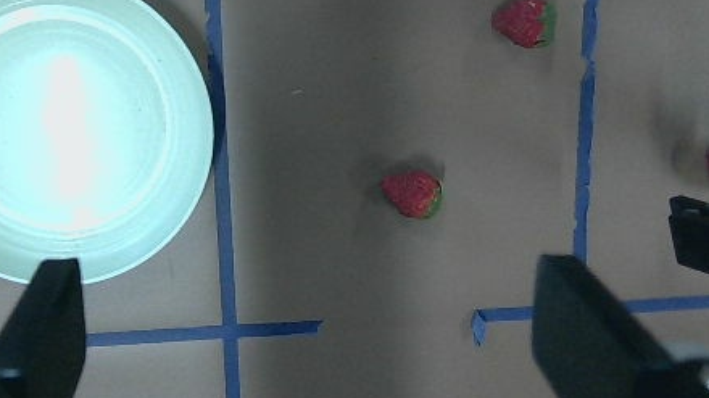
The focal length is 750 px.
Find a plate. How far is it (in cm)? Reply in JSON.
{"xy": [49, 110], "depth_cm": 47.3}
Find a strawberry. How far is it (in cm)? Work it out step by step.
Position in the image: (524, 18)
Endpoints: (492, 21), (555, 21)
Size in the image = 555 - 492 = 63 px
True size ≈ 3.6 cm
Distance = focal length * true size / size in the image = 750 * 3.6 / 63 = 42.9 cm
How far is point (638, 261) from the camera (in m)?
0.513
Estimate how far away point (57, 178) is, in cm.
48.1
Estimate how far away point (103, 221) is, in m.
0.487
